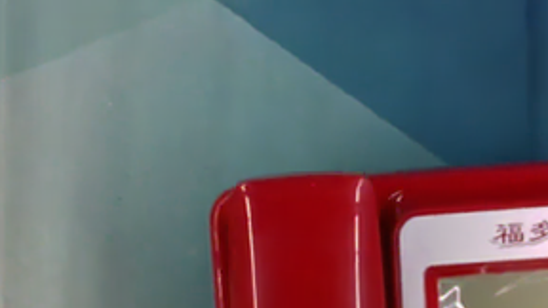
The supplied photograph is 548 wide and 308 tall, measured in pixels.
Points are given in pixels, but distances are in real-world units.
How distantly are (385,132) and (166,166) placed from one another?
0.295 ft

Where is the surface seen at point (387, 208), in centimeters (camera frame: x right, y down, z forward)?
(3.8, 1.8, 28.9)

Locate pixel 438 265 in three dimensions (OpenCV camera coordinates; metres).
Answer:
(0.055, 0.037, 0.284)

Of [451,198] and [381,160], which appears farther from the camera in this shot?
[381,160]

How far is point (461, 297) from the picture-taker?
28.6 centimetres

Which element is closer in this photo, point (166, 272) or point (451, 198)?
point (451, 198)

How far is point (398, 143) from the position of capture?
349 mm

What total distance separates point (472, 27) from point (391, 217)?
0.106 m

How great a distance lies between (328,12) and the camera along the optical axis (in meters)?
0.352

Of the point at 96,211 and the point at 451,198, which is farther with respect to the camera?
the point at 96,211

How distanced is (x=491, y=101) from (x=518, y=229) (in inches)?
3.24

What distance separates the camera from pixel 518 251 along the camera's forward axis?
0.927 feet

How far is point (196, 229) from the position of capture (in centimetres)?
34.9

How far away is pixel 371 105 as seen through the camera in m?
0.350

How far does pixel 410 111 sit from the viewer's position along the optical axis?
13.74 inches

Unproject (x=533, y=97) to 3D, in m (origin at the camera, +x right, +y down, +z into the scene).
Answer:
(0.106, -0.023, 0.348)

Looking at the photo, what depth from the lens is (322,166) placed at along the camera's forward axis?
349 mm

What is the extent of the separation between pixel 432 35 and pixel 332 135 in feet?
0.192

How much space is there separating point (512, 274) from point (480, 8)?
0.120m

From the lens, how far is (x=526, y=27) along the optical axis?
0.350 metres

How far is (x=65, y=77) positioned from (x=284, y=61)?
88 millimetres
